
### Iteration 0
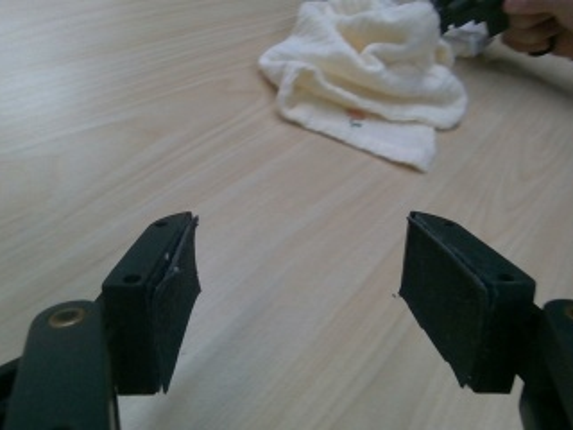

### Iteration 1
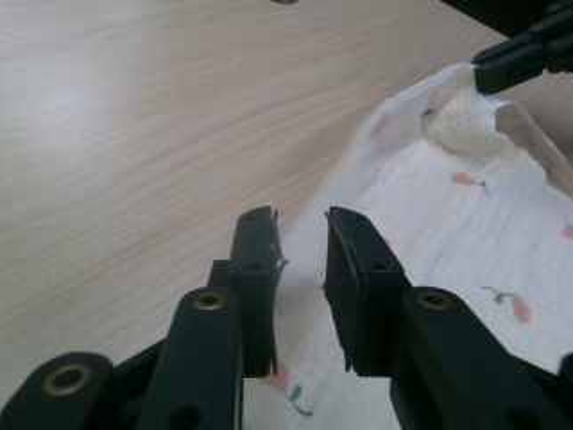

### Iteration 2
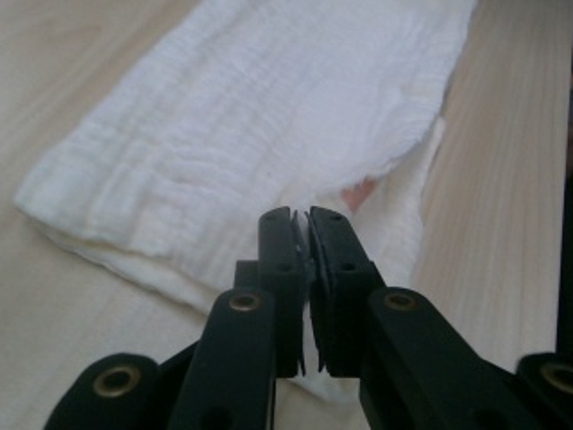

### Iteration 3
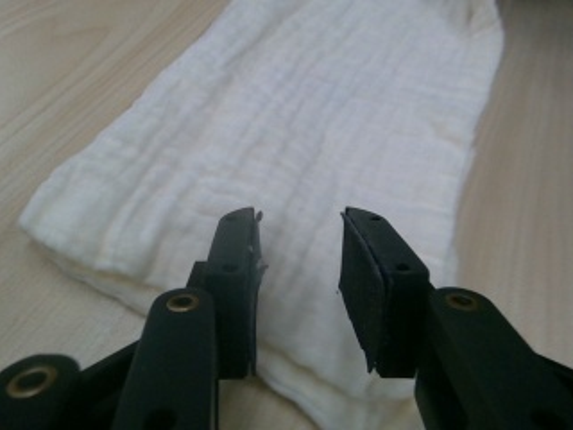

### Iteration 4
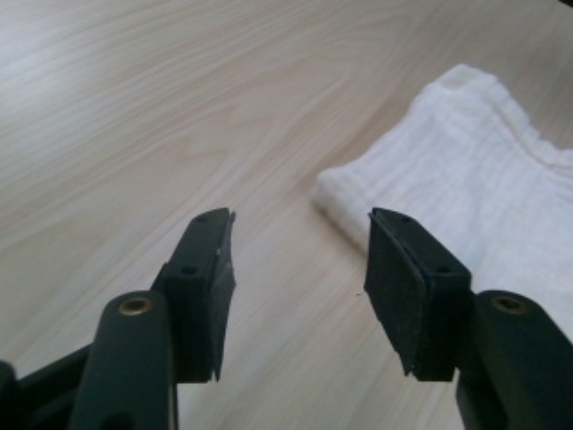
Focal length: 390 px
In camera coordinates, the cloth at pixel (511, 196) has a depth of two hundred twenty-eight millimetres.
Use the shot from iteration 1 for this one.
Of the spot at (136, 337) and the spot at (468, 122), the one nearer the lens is the spot at (136, 337).
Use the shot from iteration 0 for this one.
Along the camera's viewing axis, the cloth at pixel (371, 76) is two hundred seventy-four millimetres out.
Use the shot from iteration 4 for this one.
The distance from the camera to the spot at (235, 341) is one hundred sixty-six millimetres.
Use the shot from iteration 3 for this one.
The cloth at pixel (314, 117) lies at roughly one hundred eighty-two millimetres from the camera.
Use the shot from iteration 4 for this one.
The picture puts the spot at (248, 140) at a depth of two hundred twenty-seven millimetres.
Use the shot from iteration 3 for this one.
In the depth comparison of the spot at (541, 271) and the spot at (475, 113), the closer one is the spot at (541, 271).
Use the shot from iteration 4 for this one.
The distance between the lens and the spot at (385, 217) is ninety-eight millimetres.
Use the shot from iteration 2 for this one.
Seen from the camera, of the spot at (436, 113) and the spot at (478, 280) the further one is the spot at (436, 113).
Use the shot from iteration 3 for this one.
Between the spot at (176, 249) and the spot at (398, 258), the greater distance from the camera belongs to the spot at (176, 249).
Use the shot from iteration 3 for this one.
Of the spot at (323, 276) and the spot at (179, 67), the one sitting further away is the spot at (179, 67).
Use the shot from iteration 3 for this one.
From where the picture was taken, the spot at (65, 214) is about one hundred twenty-nine millimetres away.
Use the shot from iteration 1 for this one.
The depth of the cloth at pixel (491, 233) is two hundred forty-three millimetres.
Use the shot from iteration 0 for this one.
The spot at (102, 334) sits sixty-two millimetres from the camera.
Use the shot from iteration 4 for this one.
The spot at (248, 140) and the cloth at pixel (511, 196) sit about one hundred fifty-four millimetres from each other.
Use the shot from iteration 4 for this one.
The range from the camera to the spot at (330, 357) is one hundred seventy-two millimetres.
